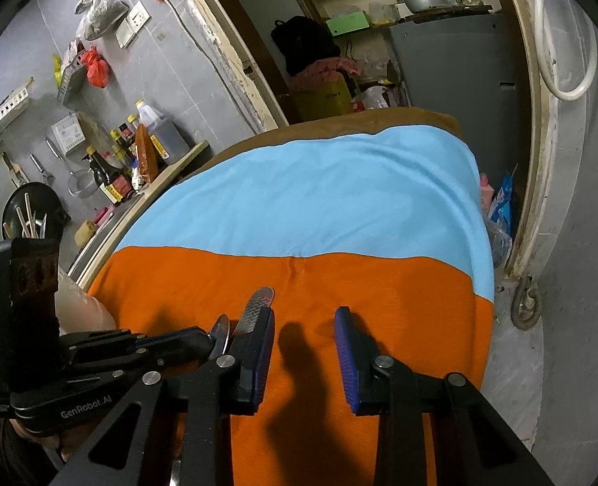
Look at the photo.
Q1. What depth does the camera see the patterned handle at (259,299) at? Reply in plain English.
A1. Somewhere near 157 mm.

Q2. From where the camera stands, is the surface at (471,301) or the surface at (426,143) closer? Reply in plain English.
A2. It looks like the surface at (471,301) is nearer.

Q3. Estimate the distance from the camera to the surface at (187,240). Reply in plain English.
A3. Depth: 245 mm.

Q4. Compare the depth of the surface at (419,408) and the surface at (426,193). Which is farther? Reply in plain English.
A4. The farther one is the surface at (426,193).

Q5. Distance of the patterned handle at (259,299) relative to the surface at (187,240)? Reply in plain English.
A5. Roughly 134 mm.

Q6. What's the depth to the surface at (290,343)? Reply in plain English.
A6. 128 mm.

